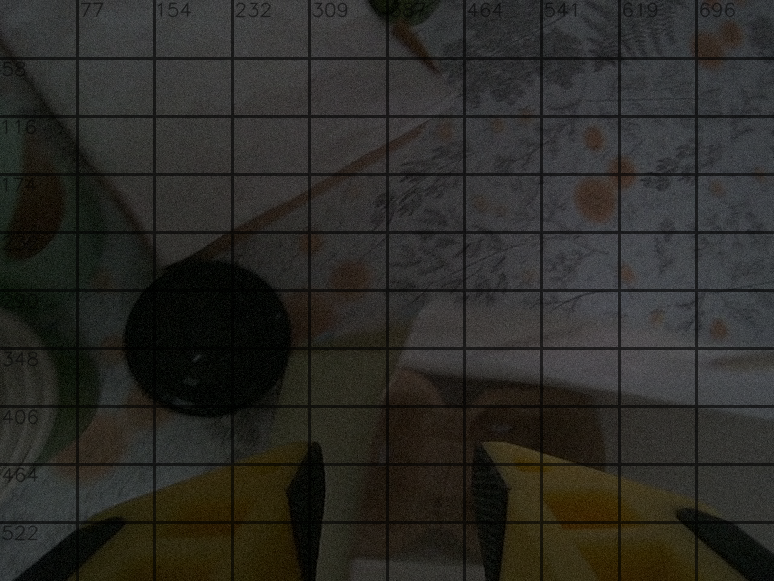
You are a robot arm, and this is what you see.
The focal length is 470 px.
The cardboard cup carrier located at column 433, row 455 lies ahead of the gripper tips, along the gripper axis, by 15.1 cm.
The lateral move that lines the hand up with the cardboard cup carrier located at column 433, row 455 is 2.4 cm right.
